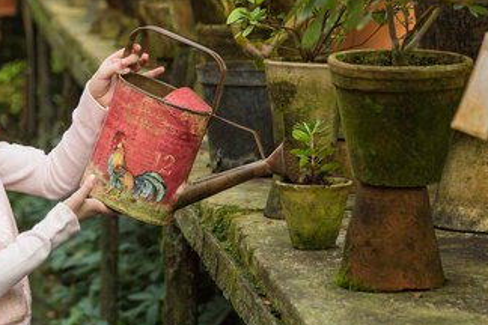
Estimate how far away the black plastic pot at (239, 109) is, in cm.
374.0
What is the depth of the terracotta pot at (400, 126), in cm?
253.9
